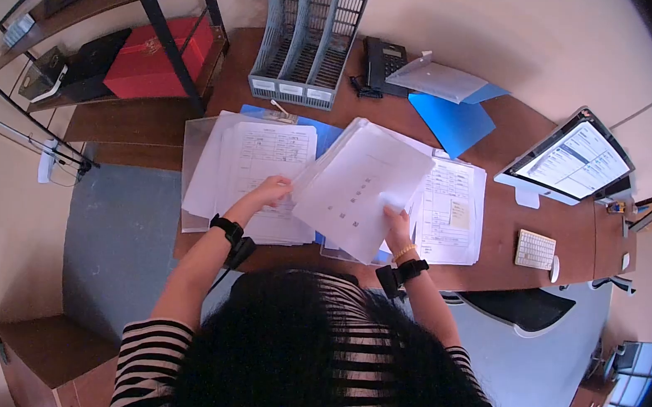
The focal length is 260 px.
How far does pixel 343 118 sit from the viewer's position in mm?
673

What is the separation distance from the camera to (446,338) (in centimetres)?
36.5

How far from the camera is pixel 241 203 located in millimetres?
446

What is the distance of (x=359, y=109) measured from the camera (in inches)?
26.55

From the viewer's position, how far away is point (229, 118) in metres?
0.61

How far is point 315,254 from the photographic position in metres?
0.61

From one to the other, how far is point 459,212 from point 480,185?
133 millimetres

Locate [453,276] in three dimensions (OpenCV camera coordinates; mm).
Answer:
(391, 216, 685)

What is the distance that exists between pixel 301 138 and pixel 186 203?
0.34 meters

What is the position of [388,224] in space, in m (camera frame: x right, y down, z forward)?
(0.137, 0.044, 0.544)

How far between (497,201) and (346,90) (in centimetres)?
60.9

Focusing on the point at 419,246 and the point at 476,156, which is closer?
the point at 419,246

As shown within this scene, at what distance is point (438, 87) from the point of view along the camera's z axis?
599 mm

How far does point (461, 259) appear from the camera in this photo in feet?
2.10

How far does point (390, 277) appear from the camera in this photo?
483mm

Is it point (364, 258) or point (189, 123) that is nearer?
point (364, 258)

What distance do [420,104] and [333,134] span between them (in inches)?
11.66

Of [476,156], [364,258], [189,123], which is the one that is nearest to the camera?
[364,258]

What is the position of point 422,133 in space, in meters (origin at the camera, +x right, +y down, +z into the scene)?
(0.286, -0.204, 0.690)

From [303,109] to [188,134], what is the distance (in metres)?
0.33

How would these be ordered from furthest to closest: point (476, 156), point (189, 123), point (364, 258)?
1. point (476, 156)
2. point (189, 123)
3. point (364, 258)

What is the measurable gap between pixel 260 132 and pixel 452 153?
559 millimetres
